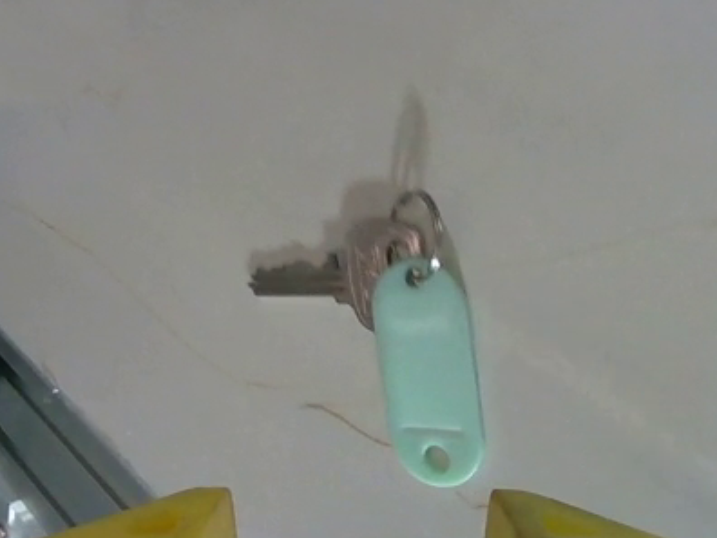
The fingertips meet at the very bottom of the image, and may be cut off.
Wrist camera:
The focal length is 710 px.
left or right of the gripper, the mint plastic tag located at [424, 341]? Right.
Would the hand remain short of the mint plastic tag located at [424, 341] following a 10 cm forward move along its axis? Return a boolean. False
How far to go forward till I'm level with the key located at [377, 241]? 7 cm.
